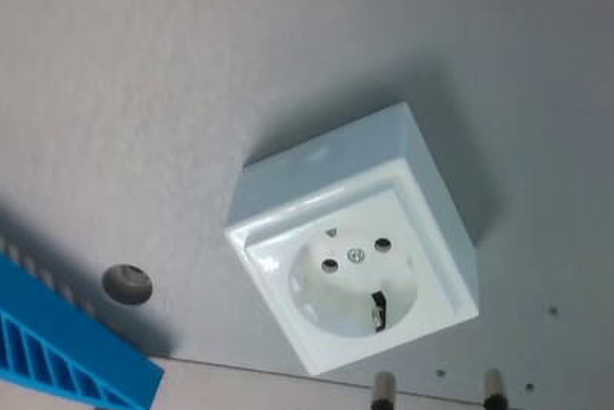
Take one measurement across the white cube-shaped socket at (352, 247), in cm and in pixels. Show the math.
True size ≈ 7.3 cm
Edges: (309, 142), (393, 346)
Size in the image = sqrt((393 - 309)^2 + (346 - 142)^2) = 221 px
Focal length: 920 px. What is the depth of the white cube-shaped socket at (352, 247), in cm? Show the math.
Depth = focal length * true size / size in the image = 920 * 7.3 / 221 = 30.4 cm
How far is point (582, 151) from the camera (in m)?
0.317
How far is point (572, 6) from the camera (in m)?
0.293
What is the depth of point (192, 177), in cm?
32.1
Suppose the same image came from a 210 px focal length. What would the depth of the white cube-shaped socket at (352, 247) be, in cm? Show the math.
Depth = focal length * true size / size in the image = 210 * 7.3 / 221 = 6.9 cm
